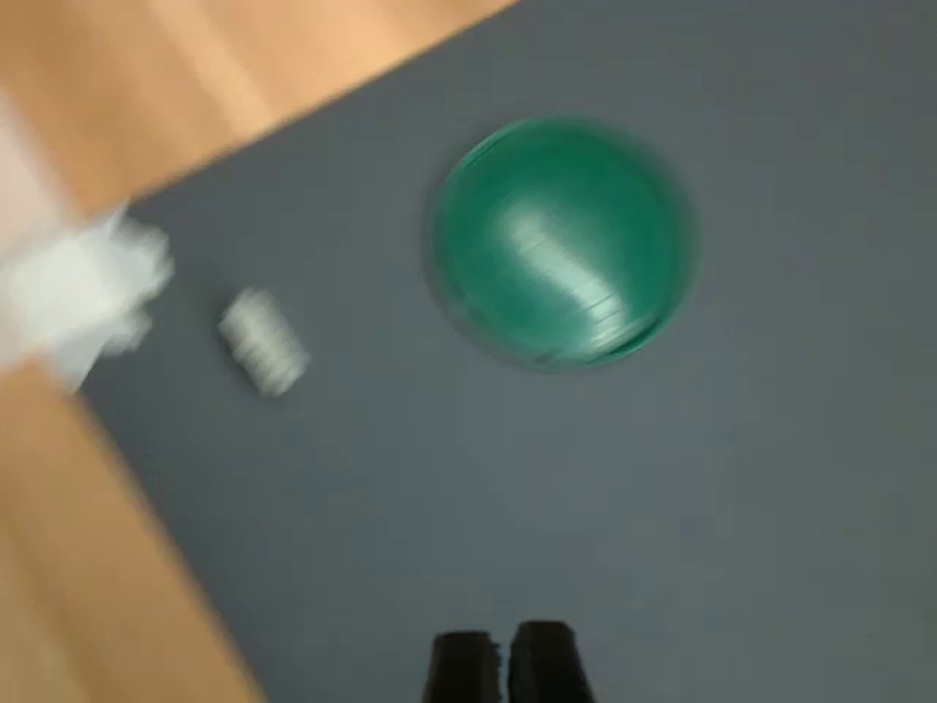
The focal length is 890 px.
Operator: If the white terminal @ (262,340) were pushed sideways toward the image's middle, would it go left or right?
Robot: right
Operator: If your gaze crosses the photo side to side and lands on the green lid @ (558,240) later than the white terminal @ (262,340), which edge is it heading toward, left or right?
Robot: right
